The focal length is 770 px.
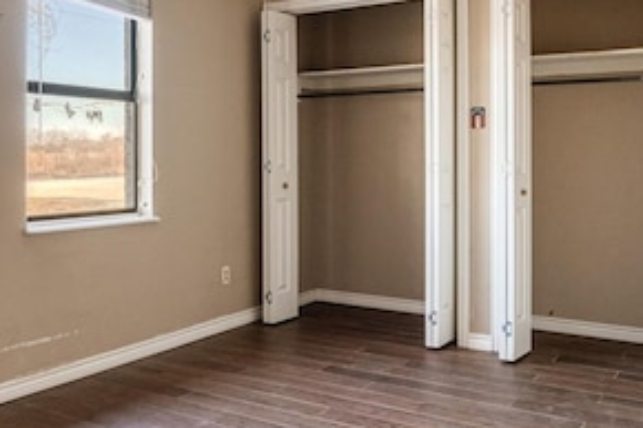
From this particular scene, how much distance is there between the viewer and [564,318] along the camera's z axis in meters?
5.72

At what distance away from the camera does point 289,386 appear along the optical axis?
13.7ft

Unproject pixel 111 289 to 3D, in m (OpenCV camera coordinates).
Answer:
(-1.21, 0.44, 4.37)

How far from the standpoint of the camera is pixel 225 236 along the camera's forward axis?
538 centimetres

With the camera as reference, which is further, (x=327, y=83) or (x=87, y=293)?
(x=327, y=83)

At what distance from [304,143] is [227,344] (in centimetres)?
207

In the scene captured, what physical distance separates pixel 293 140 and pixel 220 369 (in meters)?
1.97

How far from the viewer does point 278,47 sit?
5.53 metres

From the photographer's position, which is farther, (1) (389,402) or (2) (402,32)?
(2) (402,32)

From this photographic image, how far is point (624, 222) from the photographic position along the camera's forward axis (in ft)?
18.0

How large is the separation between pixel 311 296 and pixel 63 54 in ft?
10.6

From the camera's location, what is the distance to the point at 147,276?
4.65 meters

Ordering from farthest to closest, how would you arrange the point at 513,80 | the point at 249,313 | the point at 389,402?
the point at 249,313, the point at 513,80, the point at 389,402

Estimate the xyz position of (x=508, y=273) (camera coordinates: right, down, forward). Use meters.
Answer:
(1.08, 0.34, 4.88)

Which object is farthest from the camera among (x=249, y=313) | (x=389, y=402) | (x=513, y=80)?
(x=249, y=313)

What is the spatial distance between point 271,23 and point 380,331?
2.30 metres

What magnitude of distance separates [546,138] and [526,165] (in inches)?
30.8

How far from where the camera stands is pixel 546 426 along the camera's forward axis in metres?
3.75

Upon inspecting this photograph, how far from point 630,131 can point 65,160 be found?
144 inches

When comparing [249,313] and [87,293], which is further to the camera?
[249,313]

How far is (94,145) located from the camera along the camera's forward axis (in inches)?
171

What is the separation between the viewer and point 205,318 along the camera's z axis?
5.20 m

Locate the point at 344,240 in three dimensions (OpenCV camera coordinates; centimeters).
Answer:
(16, 21, 650)
